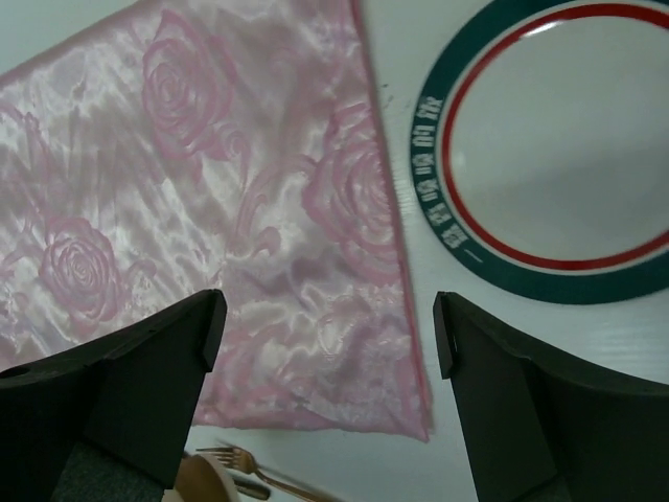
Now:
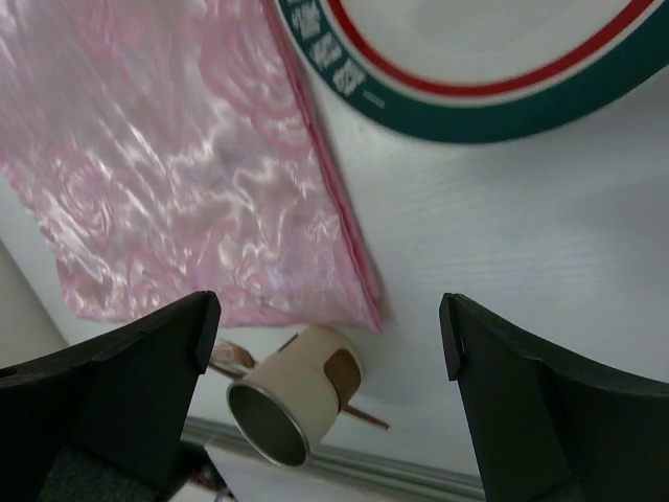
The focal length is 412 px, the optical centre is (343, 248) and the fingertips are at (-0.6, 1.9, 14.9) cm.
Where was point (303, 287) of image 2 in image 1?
[352, 393]
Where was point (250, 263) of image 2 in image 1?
[295, 366]
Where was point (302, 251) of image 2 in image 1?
[361, 361]
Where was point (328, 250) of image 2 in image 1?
[391, 363]
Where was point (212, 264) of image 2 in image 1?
[250, 362]
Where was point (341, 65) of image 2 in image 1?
[449, 226]
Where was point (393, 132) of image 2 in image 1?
[484, 282]
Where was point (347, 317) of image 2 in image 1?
[393, 424]
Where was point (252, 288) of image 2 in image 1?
[293, 389]
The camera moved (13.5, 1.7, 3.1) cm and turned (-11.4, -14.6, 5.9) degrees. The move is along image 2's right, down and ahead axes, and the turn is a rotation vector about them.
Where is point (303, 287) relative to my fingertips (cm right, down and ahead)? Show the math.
In image 1: (352, 393)
Lens distortion: small
Corrected for the turn = (352, 393) rotated by (11.4, 14.6, -5.9) degrees = (468, 303)
Parallax in x = 468 - 303 = 165 px
Pixels from centre = 468 - 343 = 125 px
Depth = (focal length · move right - pixels from centre · move ahead) / parallax = (412 · 13.5 - 125 · 3.1) / 165 = (5562 - 387.5) / 165 = 5174.5 / 165 = 31.4 cm
Right of the camera = (x - centre x) · depth / focal length = (303 - 343) · 31.4 / 412 = -3.0 cm
Down from the camera = (y - centre y) · depth / focal length = (287 - 248) · 31.4 / 412 = 3.0 cm
Offset = (right, down, depth) - fingertips = (-3.0, 3.0, 31.4) - (-0.6, 1.9, 14.9) = (-2.4, 1.1, 16.5) cm
Would the fingertips close on that exact spot? no
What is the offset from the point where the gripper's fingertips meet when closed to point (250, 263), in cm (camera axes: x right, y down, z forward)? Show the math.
In image 1: (295, 366)
Lens distortion: small
Corrected for the turn = (295, 366) rotated by (11.4, 14.6, -5.9) degrees = (408, 280)
Parallax in x = 408 - 250 = 158 px
Pixels from centre = 408 - 343 = 65 px
Depth = (focal length · move right - pixels from centre · move ahead) / parallax = (412 · 13.5 - 65 · 3.1) / 158 = (5562 - 201.5) / 158 = 5360.5 / 158 = 33.9 cm
Right of the camera = (x - centre x) · depth / focal length = (250 - 343) · 33.9 / 412 = -7.7 cm
Down from the camera = (y - centre y) · depth / focal length = (263 - 248) · 33.9 / 412 = 1.2 cm
Offset = (right, down, depth) - fingertips = (-7.7, 1.2, 33.9) - (-0.6, 1.9, 14.9) = (-7.1, -0.7, 19.0) cm
Would the fingertips close on that exact spot? no
